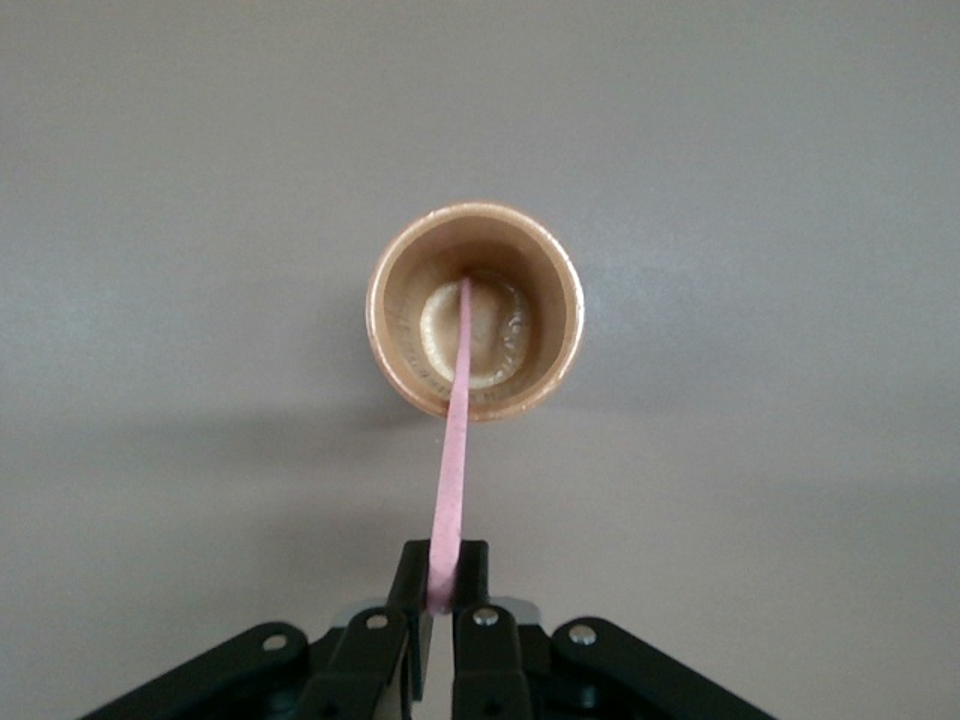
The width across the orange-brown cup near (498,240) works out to 3.1 inches.
